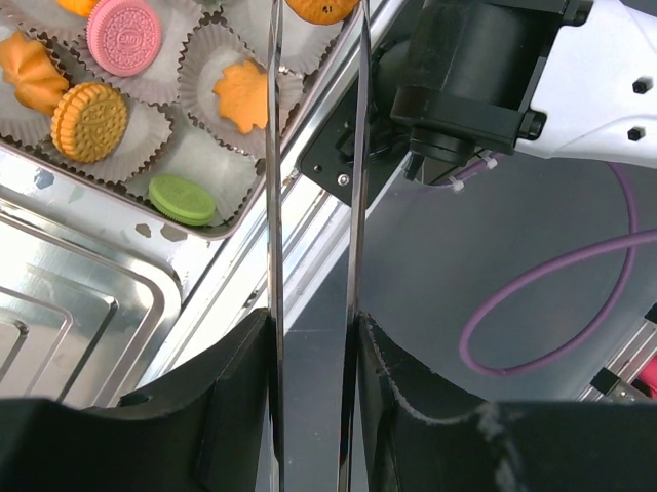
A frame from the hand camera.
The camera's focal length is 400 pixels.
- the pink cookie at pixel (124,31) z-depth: 22.0 cm
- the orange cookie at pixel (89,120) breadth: 4.2 cm
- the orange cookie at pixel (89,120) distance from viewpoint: 22.4 cm
